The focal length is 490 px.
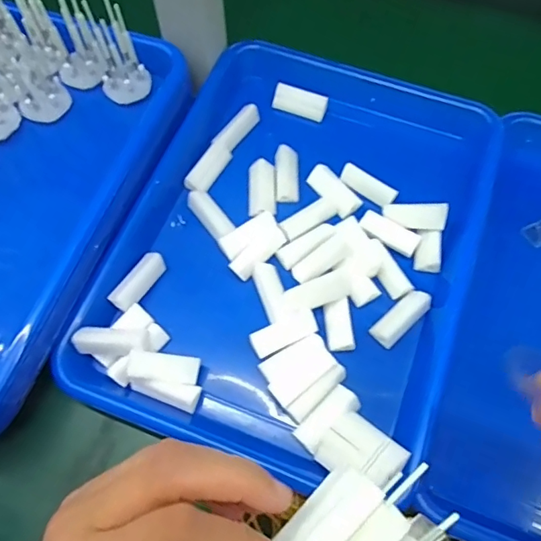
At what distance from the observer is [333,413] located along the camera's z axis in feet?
1.037

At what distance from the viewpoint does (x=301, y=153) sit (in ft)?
1.376

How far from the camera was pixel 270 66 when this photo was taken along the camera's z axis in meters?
0.432

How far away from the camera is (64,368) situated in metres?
0.322

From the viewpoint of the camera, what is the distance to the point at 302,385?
0.320 metres

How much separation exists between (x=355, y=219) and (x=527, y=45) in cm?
111.8

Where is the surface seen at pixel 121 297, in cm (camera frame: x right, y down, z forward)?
(-10.5, 1.9, 34.4)

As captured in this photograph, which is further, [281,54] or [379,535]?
[281,54]

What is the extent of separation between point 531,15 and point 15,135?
1.213 m

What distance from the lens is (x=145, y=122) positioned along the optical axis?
14.51 inches

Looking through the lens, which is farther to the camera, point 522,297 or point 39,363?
point 522,297

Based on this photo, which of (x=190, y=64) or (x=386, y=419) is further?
(x=190, y=64)

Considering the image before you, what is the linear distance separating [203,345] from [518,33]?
1215 mm

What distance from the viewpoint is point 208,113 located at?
1.371 feet

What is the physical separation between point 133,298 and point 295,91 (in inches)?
8.80

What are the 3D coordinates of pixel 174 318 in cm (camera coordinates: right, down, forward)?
(-7.0, 3.5, 36.1)

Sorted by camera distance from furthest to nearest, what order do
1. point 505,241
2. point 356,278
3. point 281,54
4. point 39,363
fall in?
point 281,54, point 505,241, point 356,278, point 39,363

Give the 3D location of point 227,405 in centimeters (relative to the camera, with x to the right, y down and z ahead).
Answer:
(-2.9, 9.1, 33.0)

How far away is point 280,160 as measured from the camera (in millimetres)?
403

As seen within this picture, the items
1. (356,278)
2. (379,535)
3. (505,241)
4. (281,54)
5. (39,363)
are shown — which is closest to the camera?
(379,535)

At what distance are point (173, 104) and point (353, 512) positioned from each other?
32.2cm

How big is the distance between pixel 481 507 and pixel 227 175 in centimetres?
30.5

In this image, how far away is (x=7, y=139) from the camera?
39.0 cm
